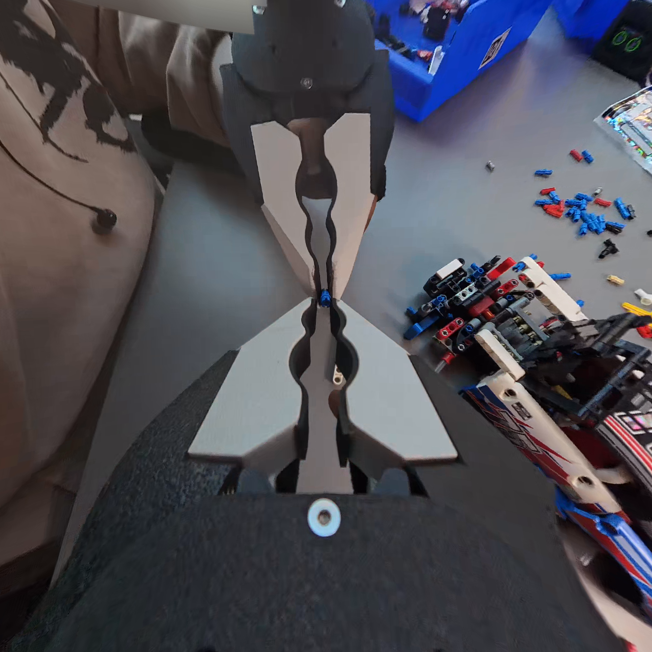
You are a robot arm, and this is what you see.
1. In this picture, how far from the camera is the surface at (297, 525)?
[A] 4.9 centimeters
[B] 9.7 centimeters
A
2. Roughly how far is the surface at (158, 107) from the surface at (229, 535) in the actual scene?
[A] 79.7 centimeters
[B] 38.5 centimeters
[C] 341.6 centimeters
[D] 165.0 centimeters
B
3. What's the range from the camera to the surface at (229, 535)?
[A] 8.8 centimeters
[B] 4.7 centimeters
B
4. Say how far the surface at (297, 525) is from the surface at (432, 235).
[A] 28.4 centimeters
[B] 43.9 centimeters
A
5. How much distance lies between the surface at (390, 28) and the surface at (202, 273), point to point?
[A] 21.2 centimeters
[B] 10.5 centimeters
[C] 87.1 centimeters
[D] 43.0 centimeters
D
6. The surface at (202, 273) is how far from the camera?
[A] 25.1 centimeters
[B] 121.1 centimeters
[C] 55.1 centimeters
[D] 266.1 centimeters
A
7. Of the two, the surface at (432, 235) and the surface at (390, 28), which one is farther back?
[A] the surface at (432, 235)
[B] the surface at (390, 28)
B
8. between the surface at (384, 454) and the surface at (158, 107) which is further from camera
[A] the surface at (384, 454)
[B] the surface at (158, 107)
B
